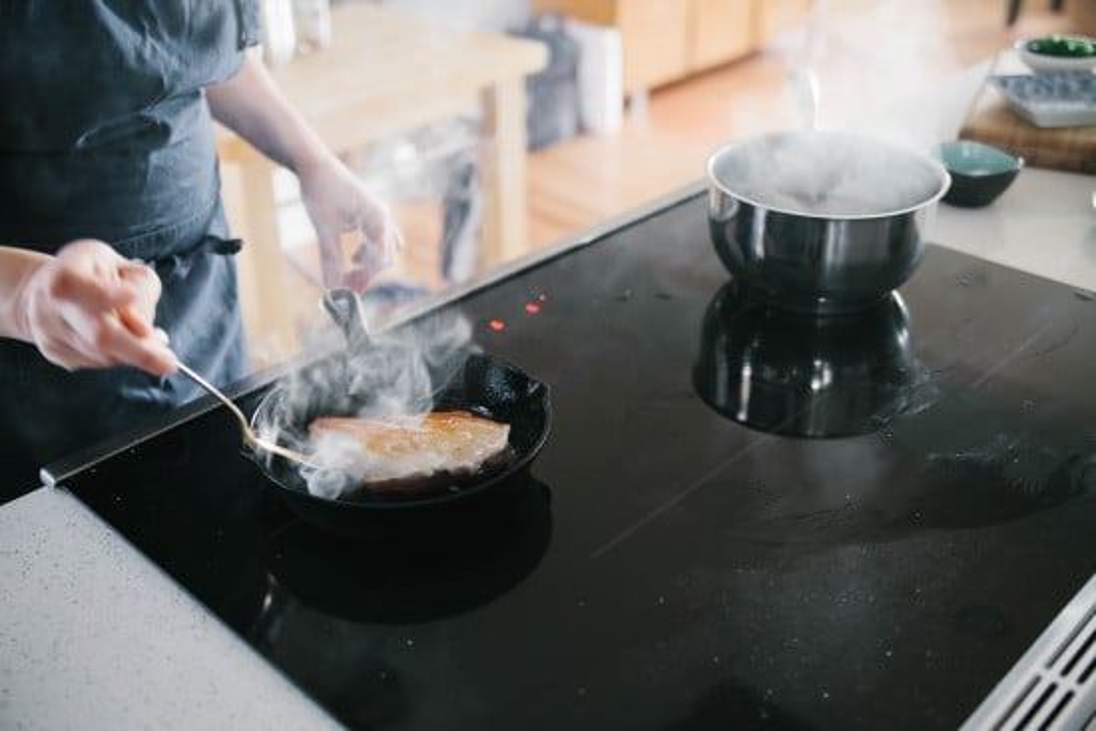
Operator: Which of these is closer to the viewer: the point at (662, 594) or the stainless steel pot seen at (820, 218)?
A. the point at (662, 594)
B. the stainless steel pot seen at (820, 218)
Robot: A. the point at (662, 594)
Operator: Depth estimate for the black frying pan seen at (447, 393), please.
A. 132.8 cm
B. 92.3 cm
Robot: A. 132.8 cm
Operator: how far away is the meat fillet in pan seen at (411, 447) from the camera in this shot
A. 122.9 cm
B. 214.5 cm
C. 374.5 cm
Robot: A. 122.9 cm
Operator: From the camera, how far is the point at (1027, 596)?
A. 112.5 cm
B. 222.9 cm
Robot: A. 112.5 cm
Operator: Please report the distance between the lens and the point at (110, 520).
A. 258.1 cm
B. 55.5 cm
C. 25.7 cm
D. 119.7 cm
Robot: D. 119.7 cm
